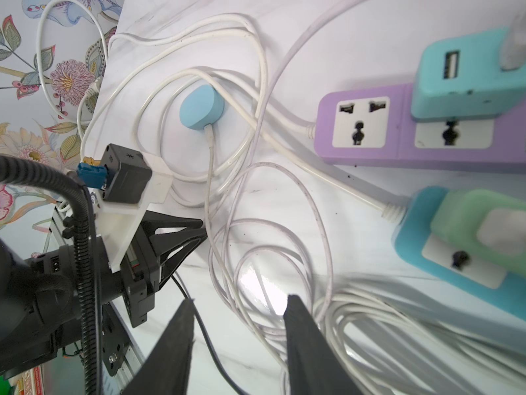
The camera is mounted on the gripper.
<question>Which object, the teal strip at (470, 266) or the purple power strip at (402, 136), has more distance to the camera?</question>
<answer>the purple power strip</answer>
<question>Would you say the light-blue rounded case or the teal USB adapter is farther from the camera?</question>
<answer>the light-blue rounded case</answer>
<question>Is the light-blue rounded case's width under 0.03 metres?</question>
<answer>no</answer>
